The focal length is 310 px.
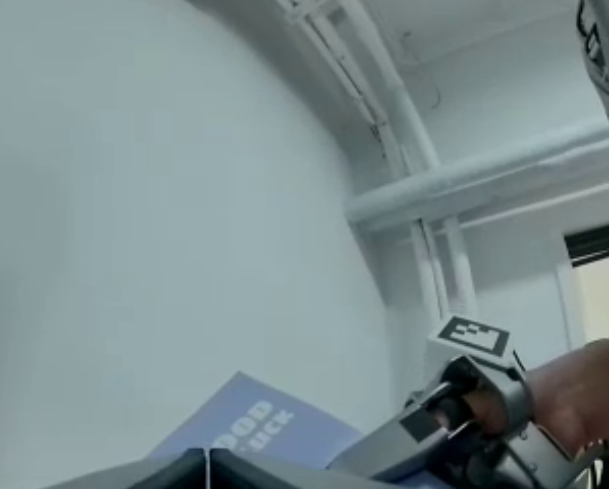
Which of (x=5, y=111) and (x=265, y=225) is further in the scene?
(x=265, y=225)

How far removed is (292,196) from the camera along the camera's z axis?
1179 millimetres

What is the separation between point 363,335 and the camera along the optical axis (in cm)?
139.0

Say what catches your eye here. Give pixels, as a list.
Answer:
- cover (249, 424)

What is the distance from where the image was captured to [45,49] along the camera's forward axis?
0.470 metres

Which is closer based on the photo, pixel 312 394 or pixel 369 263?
pixel 312 394

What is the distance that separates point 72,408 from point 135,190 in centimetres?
44.0

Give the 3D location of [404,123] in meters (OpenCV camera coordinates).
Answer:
(0.598, -0.704, 1.854)

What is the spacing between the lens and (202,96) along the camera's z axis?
2.970ft

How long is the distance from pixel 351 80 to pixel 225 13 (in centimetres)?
76.2

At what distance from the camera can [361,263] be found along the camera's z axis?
163.8 centimetres

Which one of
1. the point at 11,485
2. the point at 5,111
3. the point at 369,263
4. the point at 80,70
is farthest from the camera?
the point at 369,263

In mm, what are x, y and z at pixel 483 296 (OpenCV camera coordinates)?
(1010, 255, 1713)

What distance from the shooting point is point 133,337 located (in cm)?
46.0

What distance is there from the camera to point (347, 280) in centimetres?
138.6

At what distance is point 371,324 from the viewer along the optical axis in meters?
1.510

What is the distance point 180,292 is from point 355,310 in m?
0.943

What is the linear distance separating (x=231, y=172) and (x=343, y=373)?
2.675ft
